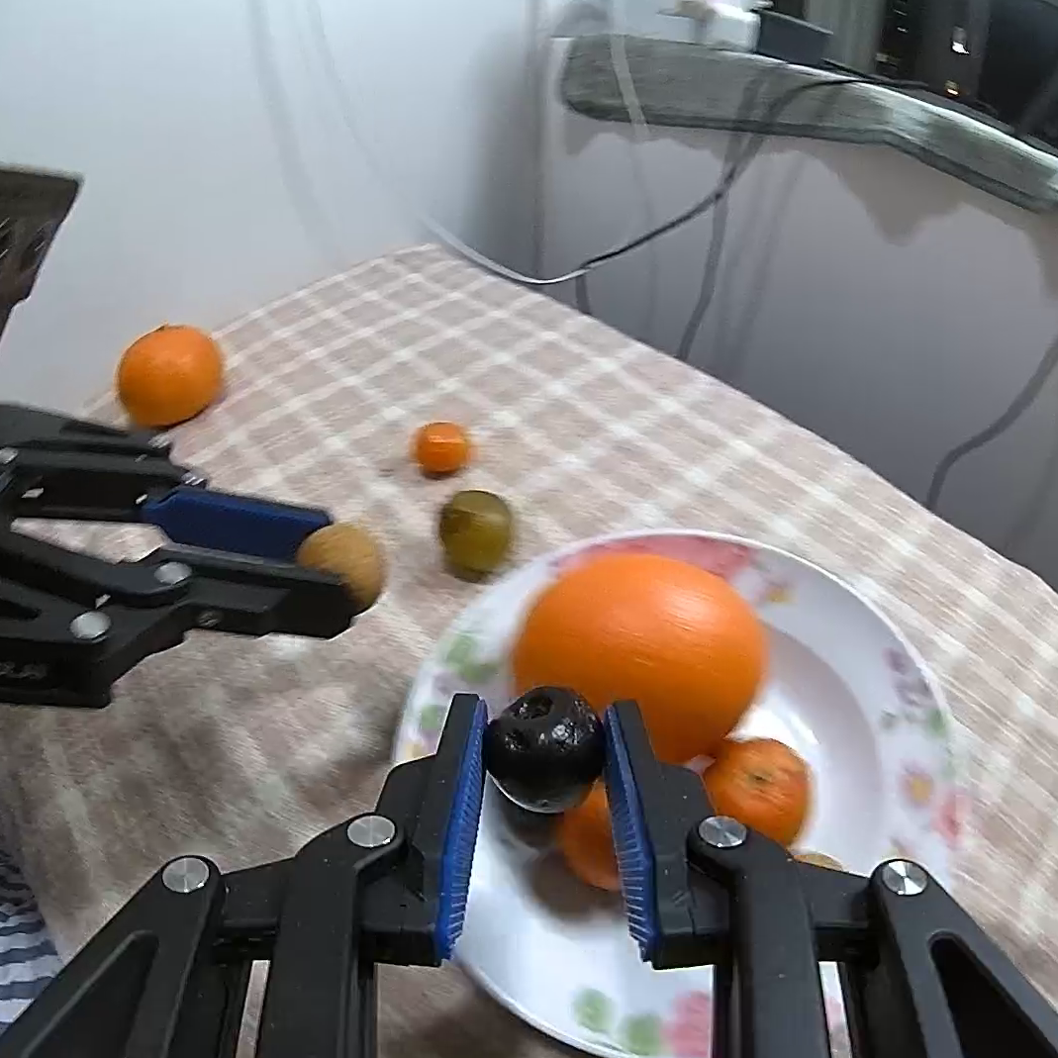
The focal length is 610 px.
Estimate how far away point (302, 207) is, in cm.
40.5
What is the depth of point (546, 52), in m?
0.424
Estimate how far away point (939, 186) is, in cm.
27.9
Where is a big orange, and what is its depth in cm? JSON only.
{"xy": [637, 650], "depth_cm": 15.4}
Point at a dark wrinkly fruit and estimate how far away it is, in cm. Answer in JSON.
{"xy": [543, 749], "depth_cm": 10.9}
